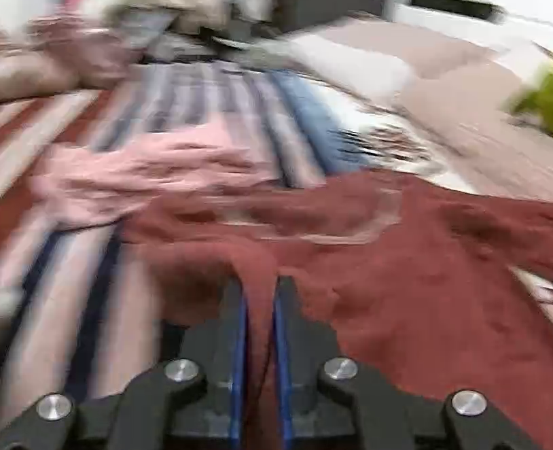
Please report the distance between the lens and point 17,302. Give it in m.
It's about 0.310 m away.
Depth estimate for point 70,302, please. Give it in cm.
Maybe 32.6 cm.
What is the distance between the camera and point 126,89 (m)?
It's roughly 0.954 m from the lens.
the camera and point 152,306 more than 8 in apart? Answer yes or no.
yes
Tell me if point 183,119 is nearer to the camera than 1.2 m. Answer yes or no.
yes
